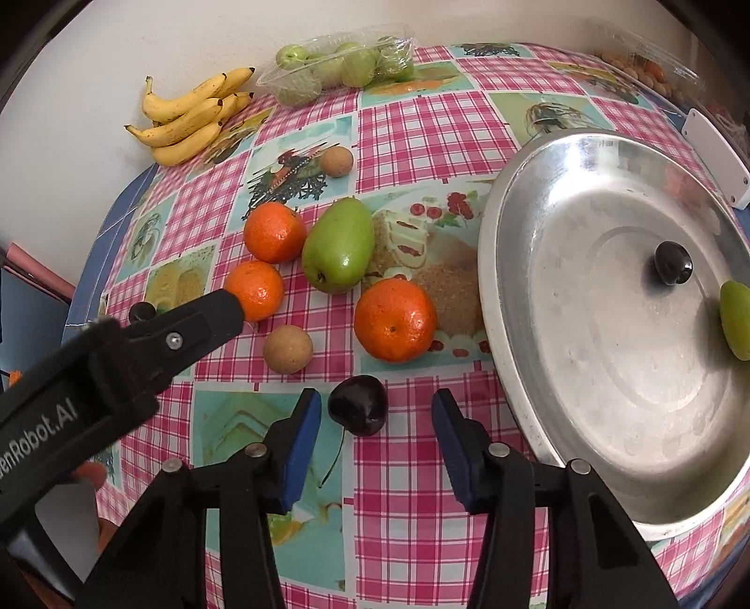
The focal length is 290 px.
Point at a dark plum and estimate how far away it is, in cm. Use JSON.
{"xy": [357, 405], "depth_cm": 12.0}
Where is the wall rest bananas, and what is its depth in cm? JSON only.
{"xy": [188, 117], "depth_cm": 27.3}
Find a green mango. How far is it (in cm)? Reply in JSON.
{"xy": [339, 244], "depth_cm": 13.6}
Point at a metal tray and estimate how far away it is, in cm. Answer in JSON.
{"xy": [516, 291], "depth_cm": 11.9}
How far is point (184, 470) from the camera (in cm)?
6.2
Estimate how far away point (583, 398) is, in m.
0.106
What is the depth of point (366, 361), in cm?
14.6
